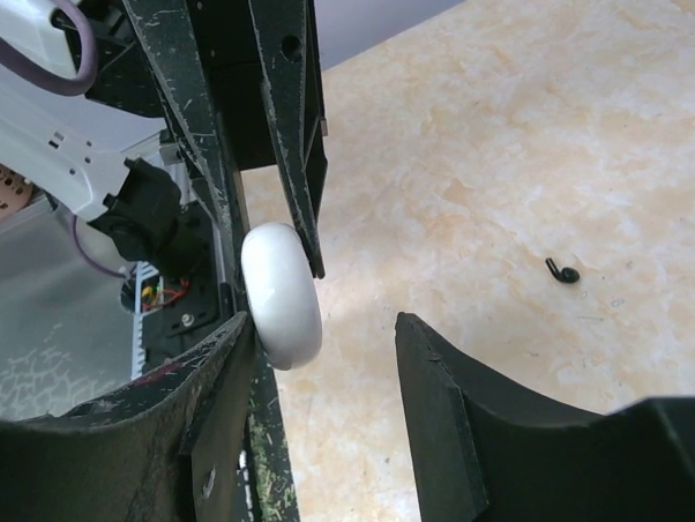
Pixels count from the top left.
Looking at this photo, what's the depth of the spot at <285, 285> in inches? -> ~5.3 in
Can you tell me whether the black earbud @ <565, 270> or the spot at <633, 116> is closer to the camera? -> the black earbud @ <565, 270>
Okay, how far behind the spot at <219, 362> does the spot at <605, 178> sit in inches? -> ~13.2 in
